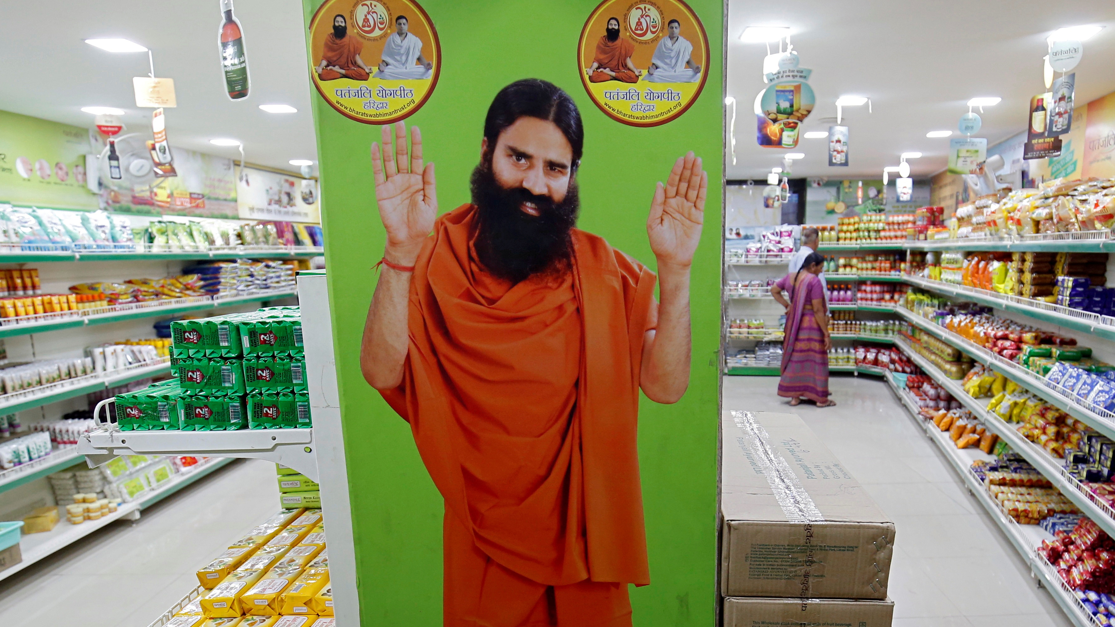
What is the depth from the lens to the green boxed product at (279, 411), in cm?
162.1
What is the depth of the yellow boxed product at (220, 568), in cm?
207.8
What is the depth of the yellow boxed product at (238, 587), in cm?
188.4
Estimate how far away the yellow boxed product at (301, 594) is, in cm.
188.4
